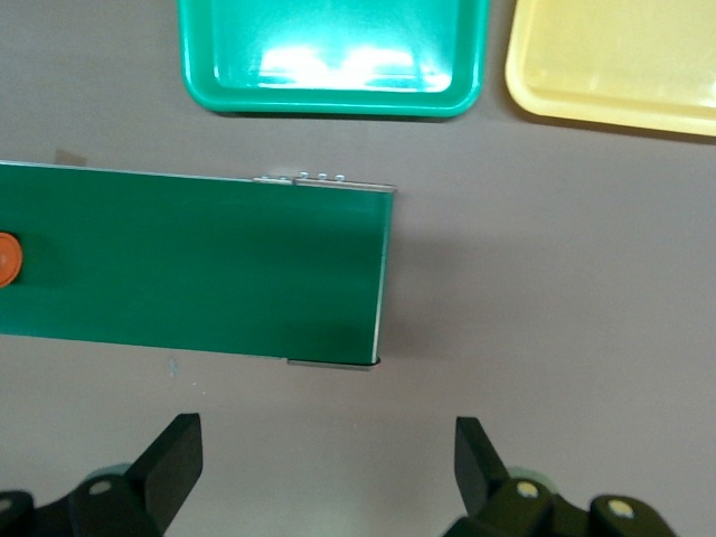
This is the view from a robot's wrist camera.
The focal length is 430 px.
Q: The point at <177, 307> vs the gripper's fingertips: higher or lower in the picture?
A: Higher.
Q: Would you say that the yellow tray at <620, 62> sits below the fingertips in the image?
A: No.
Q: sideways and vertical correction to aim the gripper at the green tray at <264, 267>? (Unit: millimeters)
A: 66 mm to the left; 39 mm up.
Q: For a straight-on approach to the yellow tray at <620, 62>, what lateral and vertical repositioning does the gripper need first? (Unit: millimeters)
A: 238 mm to the right; 215 mm up.
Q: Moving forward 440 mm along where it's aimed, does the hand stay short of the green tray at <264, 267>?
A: No.
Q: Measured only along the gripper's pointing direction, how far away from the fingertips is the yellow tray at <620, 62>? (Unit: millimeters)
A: About 232 mm.
